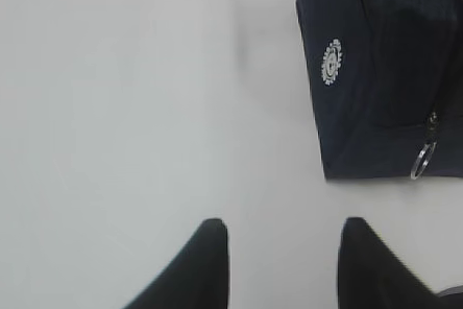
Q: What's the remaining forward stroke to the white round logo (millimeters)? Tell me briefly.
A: Still 280 mm.
